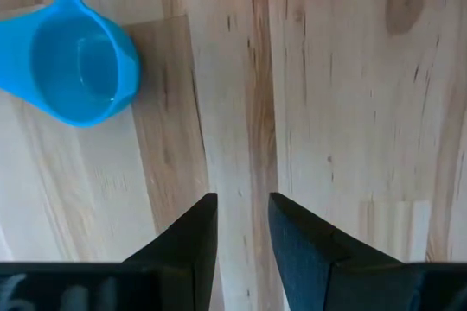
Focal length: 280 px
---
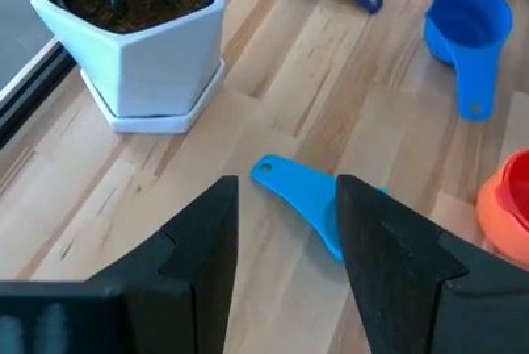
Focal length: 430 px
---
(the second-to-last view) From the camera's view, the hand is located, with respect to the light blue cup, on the right.
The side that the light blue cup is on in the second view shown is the right.
